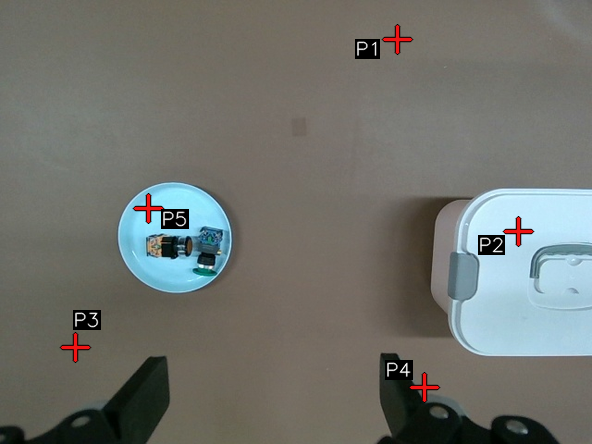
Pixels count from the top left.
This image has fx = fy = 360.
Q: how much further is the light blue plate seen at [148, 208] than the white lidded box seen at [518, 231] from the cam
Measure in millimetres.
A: Just about 121 mm.
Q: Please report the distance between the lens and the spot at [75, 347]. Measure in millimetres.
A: Around 623 mm.
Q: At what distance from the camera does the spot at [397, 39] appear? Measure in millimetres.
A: I'd estimate 586 mm.
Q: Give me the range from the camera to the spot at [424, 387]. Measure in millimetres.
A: Roughly 668 mm from the viewpoint.
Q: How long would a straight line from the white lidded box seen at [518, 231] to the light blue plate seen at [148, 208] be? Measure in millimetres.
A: roughly 560 mm
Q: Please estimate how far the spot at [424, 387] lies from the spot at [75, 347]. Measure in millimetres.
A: Straight line: 635 mm.
